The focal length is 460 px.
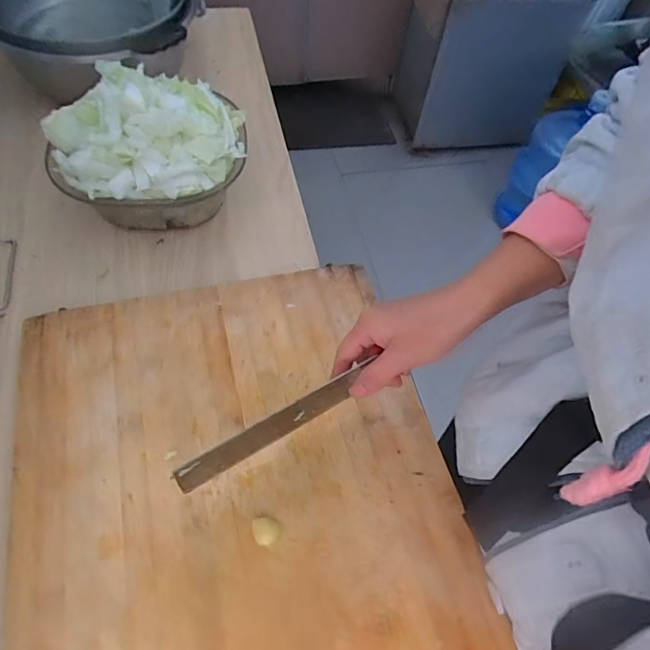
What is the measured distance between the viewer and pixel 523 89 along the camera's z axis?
1.636 m

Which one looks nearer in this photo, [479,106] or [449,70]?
[449,70]

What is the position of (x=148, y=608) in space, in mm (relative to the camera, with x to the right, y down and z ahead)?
(-132, 213, 346)

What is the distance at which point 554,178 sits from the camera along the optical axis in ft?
1.041

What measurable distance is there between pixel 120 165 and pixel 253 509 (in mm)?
371

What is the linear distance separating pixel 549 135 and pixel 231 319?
1274 millimetres

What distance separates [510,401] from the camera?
0.351 m

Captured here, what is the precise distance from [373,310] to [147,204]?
299mm

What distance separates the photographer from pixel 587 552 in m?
0.280

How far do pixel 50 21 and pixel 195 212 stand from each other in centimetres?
46.7

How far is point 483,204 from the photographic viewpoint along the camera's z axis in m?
1.898

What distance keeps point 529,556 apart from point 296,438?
8.08 inches

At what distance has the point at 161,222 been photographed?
0.545m

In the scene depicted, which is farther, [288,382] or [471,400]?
[288,382]

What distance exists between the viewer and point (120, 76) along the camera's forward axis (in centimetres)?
53.1

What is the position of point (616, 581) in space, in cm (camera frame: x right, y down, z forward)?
(16.7, 14.7, 26.5)

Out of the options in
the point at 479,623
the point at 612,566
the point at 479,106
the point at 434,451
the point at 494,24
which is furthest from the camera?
the point at 479,106

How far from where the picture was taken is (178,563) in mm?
362

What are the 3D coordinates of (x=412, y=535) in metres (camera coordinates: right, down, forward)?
(0.073, 0.175, 0.385)

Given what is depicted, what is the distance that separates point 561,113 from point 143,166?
1317mm

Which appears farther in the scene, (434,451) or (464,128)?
(464,128)

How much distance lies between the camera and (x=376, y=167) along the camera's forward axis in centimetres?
168.4

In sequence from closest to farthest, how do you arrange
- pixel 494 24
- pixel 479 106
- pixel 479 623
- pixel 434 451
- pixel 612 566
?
pixel 612 566 → pixel 479 623 → pixel 434 451 → pixel 494 24 → pixel 479 106
